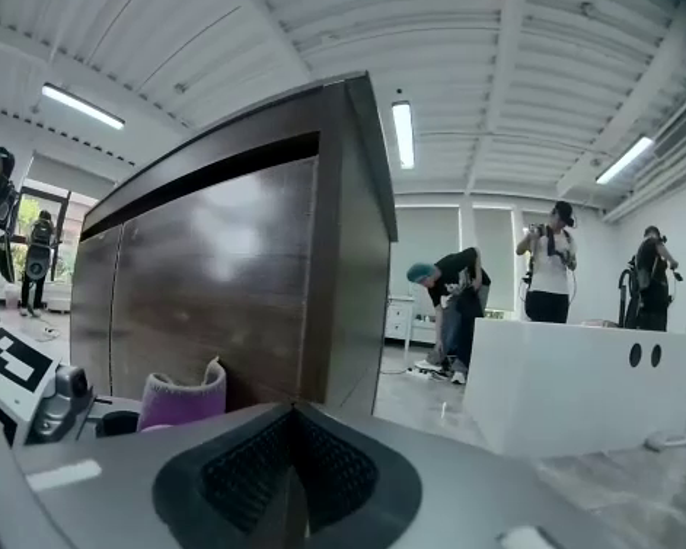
Along the viewing direction, how far away is the surface at 453,414? Tell me briefly.
1149 mm from the camera.

Along the viewing direction, how far away is the surface at 268,191? Tell me briefly.
169 mm from the camera.

Along the viewing direction, how far away is the surface at 471,238? Tell me briefly.
3798 mm from the camera.

Along the viewing direction, how far away is the surface at 98,296? Tell me briefly.
263 mm from the camera.

Along the viewing direction, how far away is the surface at 182,213? Tell me briefly.
202 mm from the camera.

